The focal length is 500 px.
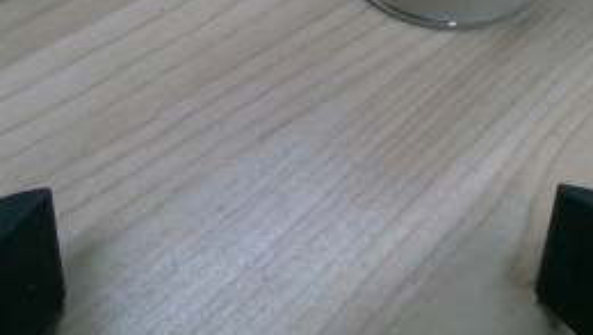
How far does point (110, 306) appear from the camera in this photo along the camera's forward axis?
0.292 ft

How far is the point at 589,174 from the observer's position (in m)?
0.11

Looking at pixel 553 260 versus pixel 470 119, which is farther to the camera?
pixel 470 119

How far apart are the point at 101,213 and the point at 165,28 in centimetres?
5.2

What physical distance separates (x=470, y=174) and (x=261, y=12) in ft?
0.21

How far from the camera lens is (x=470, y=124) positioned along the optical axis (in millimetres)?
118

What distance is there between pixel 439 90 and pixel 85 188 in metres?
0.08

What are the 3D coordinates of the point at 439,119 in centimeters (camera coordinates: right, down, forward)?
(3.2, -1.1, 11.7)

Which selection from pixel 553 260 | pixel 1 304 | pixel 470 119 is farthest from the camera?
pixel 470 119

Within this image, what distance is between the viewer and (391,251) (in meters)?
0.10

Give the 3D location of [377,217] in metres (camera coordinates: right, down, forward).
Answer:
(0.016, 0.010, 0.104)

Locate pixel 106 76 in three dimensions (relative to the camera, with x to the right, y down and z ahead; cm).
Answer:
(-4.5, -2.2, 11.4)

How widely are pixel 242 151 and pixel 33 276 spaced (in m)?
0.05

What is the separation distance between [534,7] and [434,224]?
0.240 feet

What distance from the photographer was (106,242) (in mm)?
95

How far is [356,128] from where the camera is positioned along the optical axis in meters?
0.11

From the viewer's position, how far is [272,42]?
12.4 centimetres

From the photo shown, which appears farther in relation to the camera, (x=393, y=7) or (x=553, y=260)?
(x=393, y=7)

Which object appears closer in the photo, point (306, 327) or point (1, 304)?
point (1, 304)

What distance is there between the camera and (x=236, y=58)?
0.395 feet

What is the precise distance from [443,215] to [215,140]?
0.166ft

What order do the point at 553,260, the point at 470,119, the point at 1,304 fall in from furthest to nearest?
the point at 470,119 > the point at 553,260 > the point at 1,304

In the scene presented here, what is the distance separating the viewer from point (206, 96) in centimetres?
11.4
